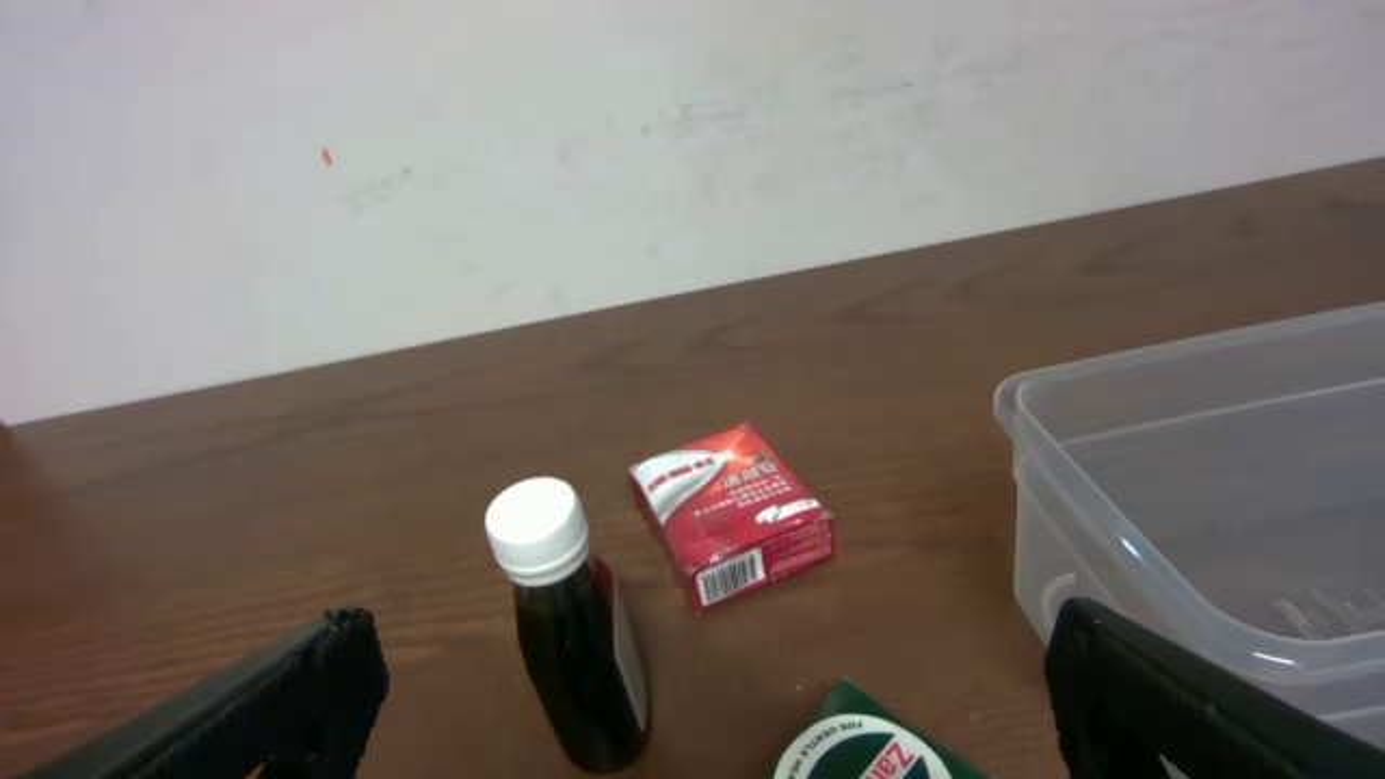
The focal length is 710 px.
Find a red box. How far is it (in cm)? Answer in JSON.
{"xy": [743, 522], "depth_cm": 31.5}
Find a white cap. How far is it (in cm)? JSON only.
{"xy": [535, 520], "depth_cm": 22.0}
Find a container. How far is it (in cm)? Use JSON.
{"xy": [1199, 444], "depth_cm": 27.9}
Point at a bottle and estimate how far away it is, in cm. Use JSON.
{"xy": [578, 650], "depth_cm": 23.1}
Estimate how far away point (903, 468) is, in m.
0.379
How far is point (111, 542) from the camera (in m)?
0.433
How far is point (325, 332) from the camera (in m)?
0.599
